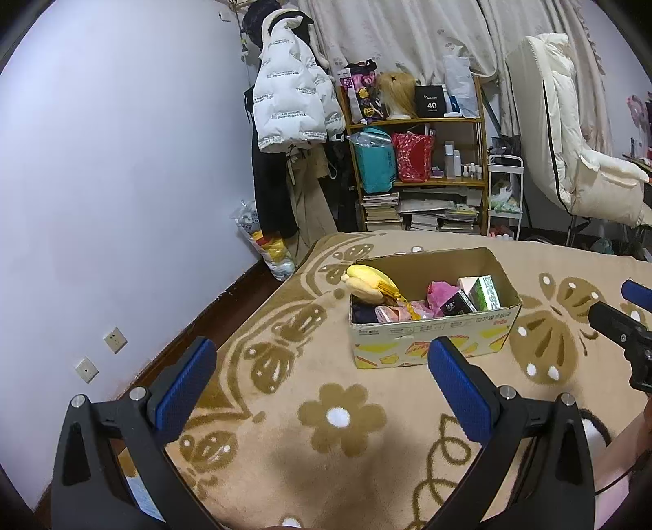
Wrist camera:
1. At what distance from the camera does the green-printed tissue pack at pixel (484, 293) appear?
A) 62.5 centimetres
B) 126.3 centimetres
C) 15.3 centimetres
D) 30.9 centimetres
D
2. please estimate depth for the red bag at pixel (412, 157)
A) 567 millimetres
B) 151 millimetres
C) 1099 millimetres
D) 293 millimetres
C
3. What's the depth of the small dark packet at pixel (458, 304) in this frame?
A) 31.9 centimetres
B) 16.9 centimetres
A
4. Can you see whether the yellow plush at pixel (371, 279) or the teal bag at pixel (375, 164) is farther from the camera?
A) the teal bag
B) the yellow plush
A
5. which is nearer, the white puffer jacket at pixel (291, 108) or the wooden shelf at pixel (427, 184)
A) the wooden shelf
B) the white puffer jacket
B
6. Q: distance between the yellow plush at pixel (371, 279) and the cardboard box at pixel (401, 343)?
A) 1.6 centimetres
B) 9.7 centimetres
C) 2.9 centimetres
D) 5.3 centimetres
B
